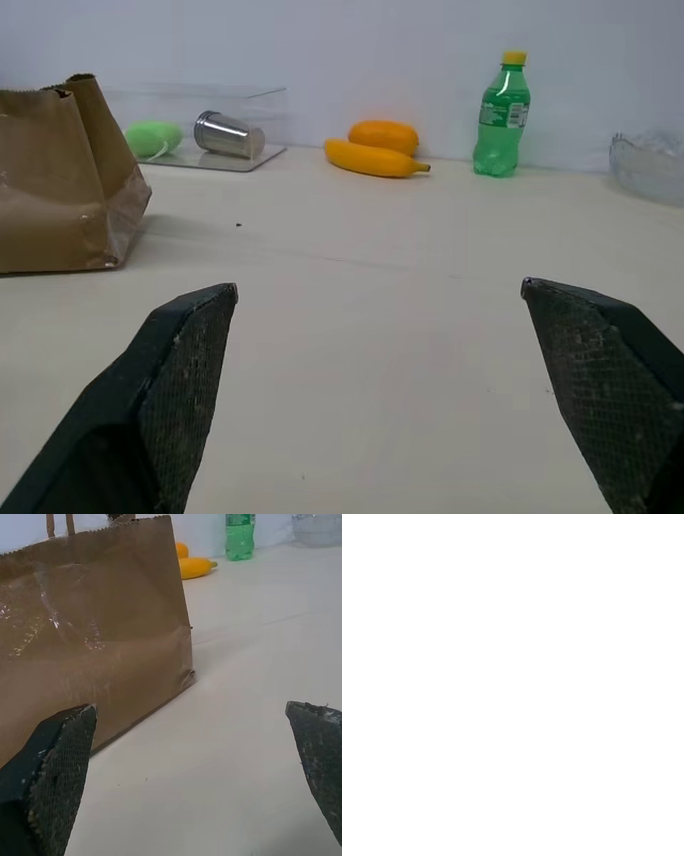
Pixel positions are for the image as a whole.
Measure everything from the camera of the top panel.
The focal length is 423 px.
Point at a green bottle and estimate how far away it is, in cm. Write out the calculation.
Position in the image: (500, 115)
Opposite edges: (492, 176), (515, 51)
Size in the image = √((515 − 492)² + (176 − 51)²) = 127 px
Physical size ≈ 16.1 cm
Depth = focal length × physical size / size in the image = 423 × 16.1 / 127 = 53.6 cm
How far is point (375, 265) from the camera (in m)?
0.337
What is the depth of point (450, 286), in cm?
31.1
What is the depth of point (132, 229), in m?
0.348
